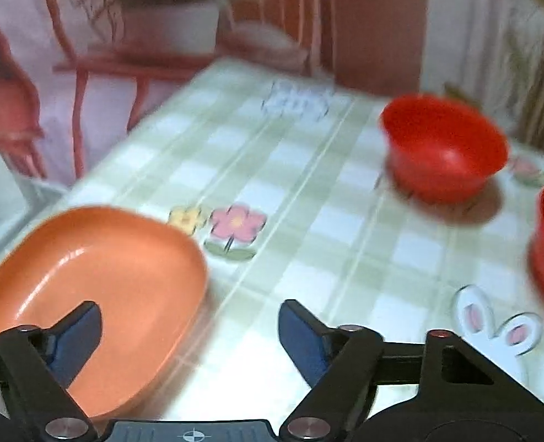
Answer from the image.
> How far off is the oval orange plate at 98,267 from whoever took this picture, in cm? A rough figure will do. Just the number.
29
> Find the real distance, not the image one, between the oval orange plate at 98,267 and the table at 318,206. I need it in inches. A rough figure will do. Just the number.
7
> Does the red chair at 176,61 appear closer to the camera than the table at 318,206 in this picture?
Nope.
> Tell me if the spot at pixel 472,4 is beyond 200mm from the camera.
Yep.
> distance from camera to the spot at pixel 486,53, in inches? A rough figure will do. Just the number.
16
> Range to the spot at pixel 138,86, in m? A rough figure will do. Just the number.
0.64
